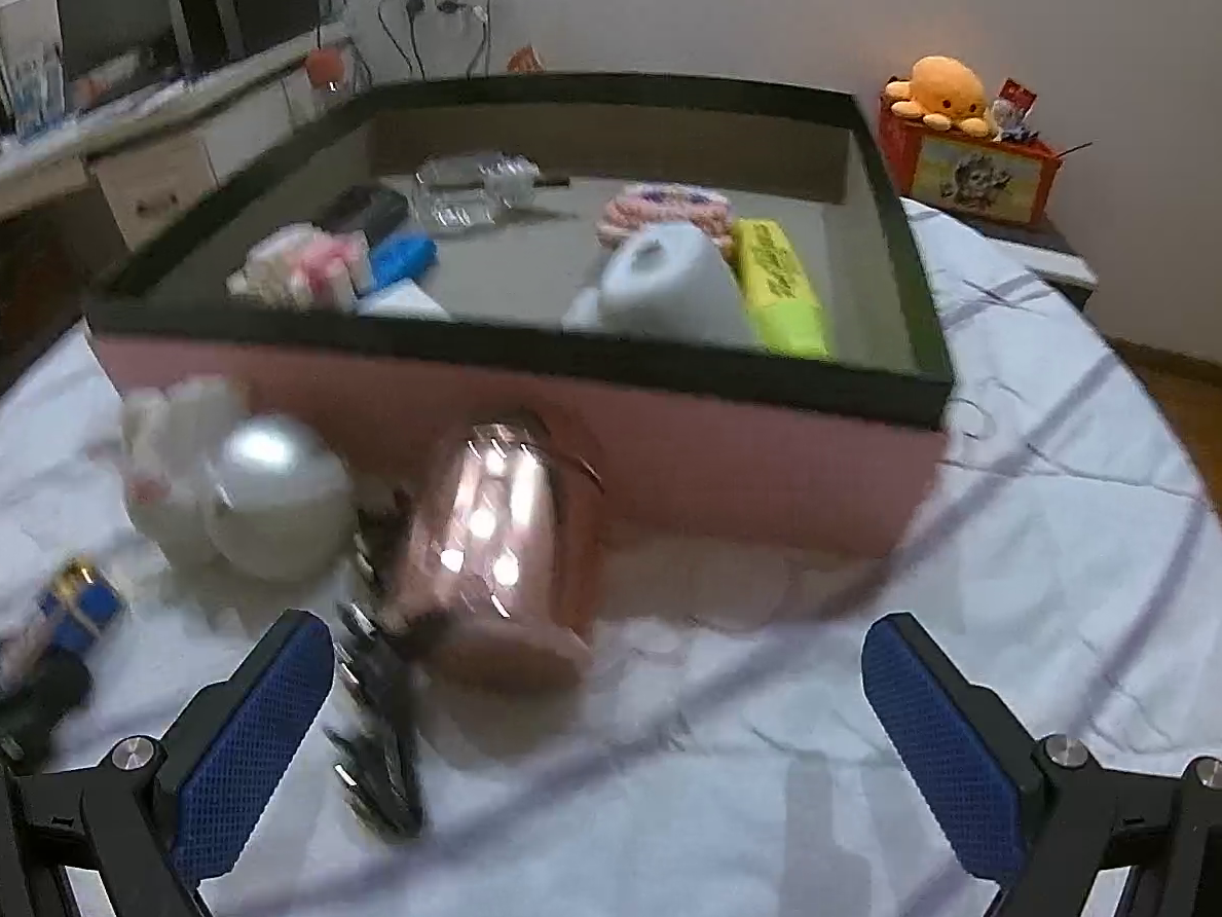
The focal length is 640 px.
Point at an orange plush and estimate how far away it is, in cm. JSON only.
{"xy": [939, 94], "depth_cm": 81.9}
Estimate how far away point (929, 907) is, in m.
0.087
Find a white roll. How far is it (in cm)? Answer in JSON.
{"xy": [665, 284], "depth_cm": 14.4}
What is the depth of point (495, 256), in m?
0.260
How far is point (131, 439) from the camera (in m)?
0.137
